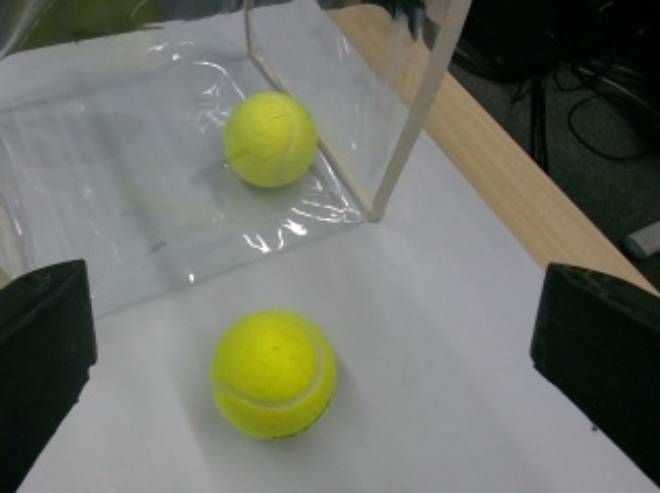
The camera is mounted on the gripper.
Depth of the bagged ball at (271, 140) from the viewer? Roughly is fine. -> 0.29 m
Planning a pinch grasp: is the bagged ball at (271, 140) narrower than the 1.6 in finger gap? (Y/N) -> N
